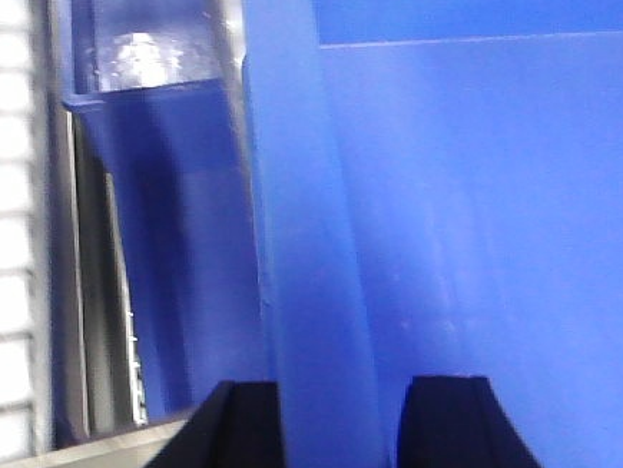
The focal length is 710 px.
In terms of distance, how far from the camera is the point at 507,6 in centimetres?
33.7

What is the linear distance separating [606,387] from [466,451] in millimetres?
205

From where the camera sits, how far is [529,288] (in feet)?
0.953

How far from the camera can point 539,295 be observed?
0.953 ft

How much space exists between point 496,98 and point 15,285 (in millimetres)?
253

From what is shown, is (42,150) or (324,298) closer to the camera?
(324,298)

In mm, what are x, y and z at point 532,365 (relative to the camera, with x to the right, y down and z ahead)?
(88, 53, 281)

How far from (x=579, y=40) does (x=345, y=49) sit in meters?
0.114

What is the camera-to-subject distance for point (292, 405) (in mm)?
102

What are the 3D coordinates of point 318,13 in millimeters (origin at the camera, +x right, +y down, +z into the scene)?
(3, -107, 340)

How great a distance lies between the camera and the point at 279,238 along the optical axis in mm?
98

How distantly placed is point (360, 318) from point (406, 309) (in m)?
0.200

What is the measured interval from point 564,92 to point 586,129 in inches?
0.81

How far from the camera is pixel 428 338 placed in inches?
11.50

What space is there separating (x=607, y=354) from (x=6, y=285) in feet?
0.925

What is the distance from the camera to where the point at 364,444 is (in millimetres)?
100

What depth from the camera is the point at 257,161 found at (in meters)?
0.128

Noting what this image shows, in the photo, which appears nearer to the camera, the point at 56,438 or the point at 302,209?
the point at 302,209

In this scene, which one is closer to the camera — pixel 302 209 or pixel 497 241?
pixel 302 209

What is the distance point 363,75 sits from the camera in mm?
350

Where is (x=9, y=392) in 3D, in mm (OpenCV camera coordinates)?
(-140, 74, 338)
